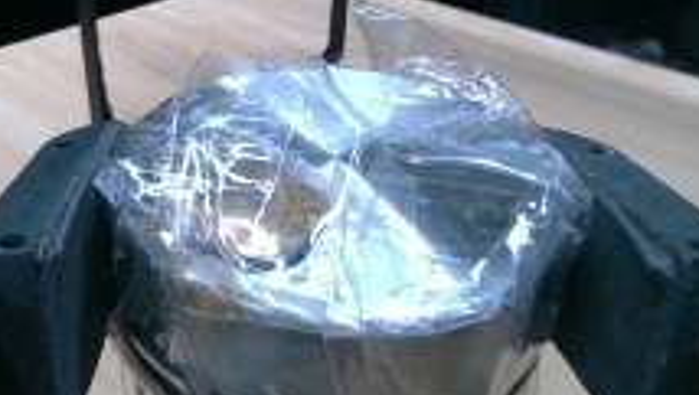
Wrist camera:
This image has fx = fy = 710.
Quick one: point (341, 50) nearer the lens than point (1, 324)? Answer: Nope.
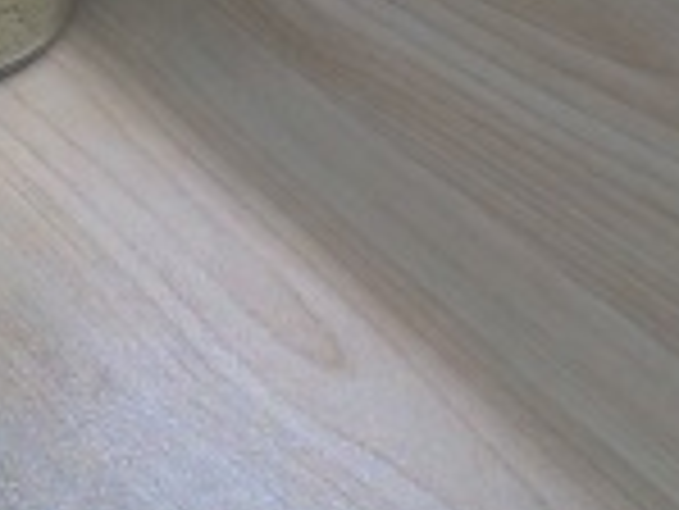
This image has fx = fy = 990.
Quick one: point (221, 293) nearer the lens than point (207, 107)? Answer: Yep.
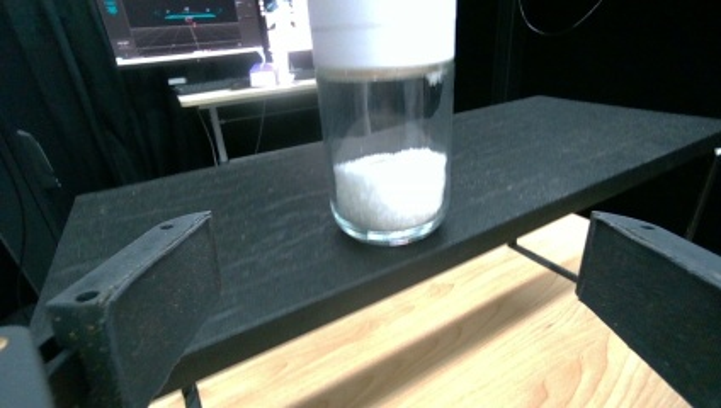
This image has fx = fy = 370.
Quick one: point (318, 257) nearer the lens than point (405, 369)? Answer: Yep.
